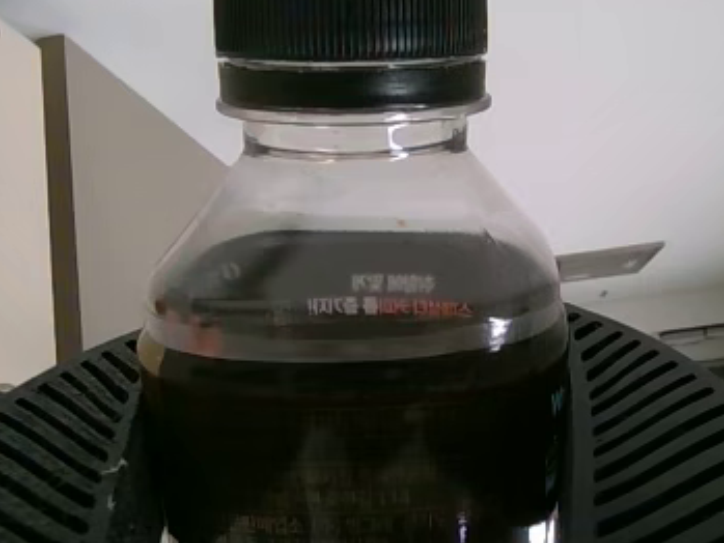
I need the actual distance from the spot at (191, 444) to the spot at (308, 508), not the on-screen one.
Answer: roughly 0.7 inches
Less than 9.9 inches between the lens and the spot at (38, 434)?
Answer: yes
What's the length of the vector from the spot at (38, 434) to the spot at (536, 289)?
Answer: roughly 2.6 inches
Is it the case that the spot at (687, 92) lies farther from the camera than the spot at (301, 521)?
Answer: yes
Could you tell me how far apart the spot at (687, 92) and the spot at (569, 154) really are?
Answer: roughly 8.8 inches
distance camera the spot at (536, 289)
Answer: roughly 4.1 inches
